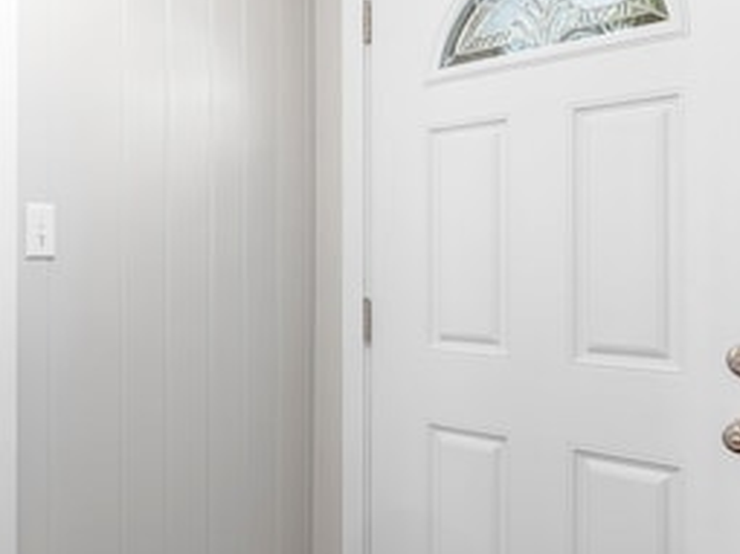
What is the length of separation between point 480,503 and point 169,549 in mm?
732

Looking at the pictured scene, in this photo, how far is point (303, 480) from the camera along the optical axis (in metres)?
2.33

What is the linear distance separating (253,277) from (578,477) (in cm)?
87

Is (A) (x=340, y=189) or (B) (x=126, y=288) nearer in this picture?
(B) (x=126, y=288)

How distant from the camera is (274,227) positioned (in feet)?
7.30

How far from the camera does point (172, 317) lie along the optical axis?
77.4 inches

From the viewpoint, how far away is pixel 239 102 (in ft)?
6.95

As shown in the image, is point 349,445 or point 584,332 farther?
point 349,445

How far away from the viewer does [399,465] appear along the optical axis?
2172 millimetres

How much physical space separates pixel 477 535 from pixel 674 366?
1.95ft

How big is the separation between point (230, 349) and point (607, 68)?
1050 mm

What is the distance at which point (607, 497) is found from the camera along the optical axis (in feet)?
6.16

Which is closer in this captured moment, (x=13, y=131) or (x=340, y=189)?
(x=13, y=131)

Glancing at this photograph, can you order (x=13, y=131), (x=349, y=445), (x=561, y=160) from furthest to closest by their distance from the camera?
(x=349, y=445), (x=561, y=160), (x=13, y=131)

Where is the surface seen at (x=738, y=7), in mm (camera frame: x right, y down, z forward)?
(641, -490, 1714)

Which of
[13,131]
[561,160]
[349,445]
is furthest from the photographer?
[349,445]

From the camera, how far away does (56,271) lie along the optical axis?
1718mm

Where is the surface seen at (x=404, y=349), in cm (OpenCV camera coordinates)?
(7, 18, 215)

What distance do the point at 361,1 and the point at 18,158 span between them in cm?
100

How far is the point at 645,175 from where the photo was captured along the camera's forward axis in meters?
1.82

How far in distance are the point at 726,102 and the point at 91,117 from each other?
1244mm

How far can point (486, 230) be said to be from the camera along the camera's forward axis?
2.01m

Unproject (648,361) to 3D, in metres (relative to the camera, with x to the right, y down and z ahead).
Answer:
(0.53, 0.17, 1.84)
